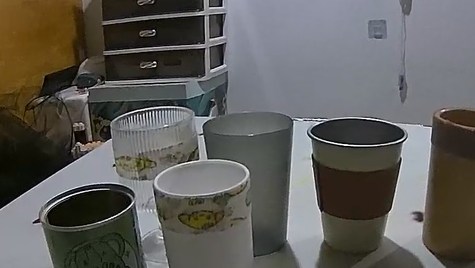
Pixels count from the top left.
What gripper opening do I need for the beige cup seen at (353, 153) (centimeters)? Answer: ~6.9cm
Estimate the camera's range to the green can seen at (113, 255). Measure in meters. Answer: ~0.292m
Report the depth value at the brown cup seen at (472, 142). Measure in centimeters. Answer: ~34.1cm
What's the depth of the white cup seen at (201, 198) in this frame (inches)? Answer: ~10.6in
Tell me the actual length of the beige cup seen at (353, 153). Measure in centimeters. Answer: ~12.1cm
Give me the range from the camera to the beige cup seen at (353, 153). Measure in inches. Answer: ~14.0in
